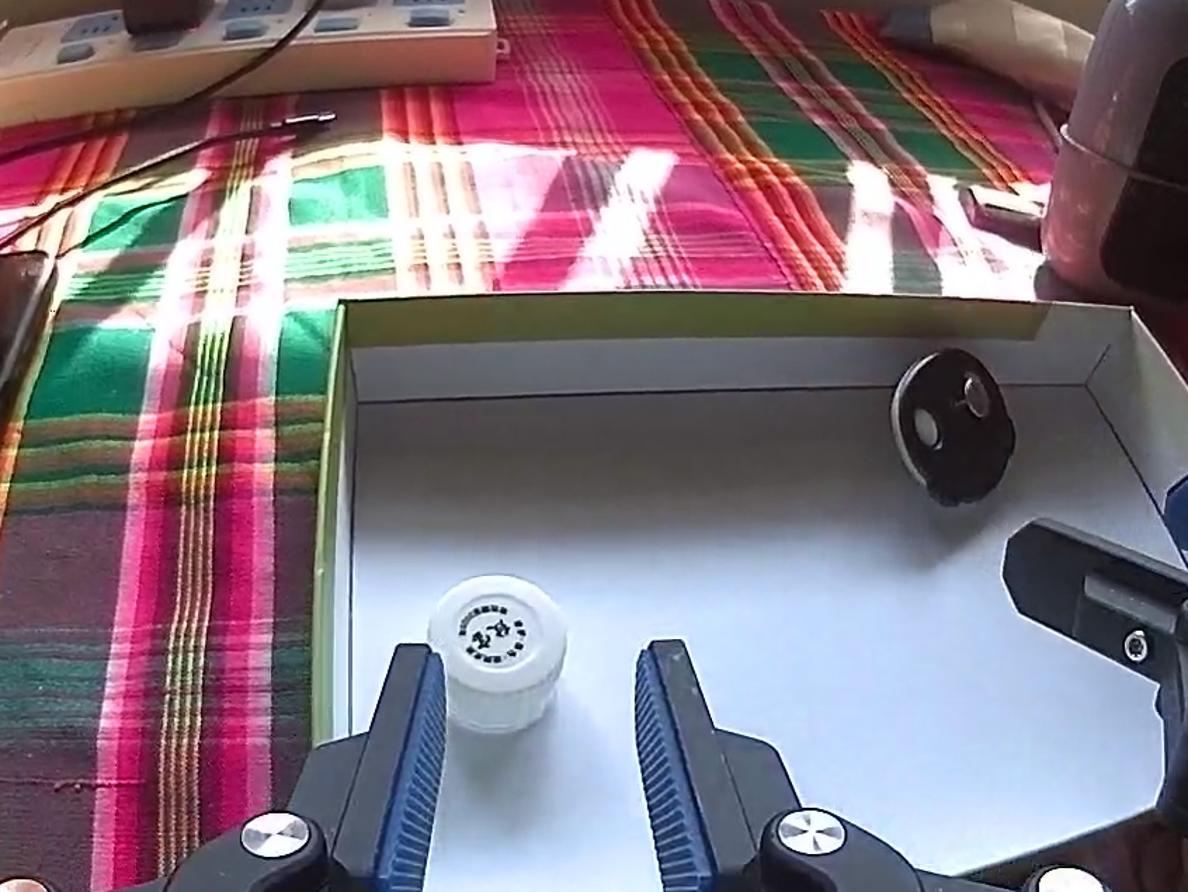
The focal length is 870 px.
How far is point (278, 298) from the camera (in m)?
0.251
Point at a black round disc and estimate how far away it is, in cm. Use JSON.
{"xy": [954, 429], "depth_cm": 20.7}
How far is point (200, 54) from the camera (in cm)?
32.6
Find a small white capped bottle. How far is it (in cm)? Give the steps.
Location: (500, 653)
Edges: (497, 575), (497, 736)
Size in pixels = 736 - 575 = 161 px
True size: about 3.2 cm
Depth = focal length * true size / size in pixels = 870 * 3.2 / 161 = 17.3 cm
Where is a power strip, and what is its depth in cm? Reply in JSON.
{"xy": [231, 49], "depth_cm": 32.7}
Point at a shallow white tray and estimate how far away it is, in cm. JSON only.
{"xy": [680, 351], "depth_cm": 22.1}
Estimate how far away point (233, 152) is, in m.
0.313
